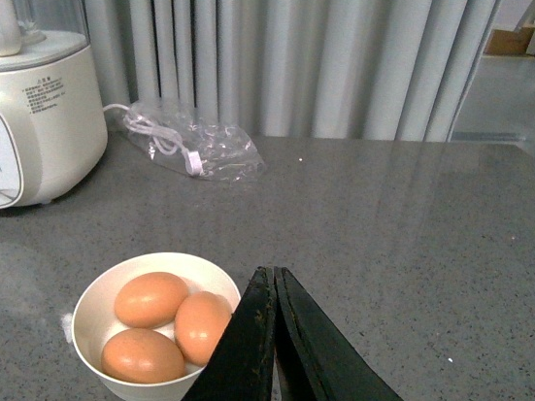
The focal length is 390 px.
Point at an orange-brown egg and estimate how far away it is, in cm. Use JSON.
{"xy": [148, 301], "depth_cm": 29.3}
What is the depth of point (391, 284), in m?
0.364
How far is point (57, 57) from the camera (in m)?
0.407
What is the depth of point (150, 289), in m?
0.298
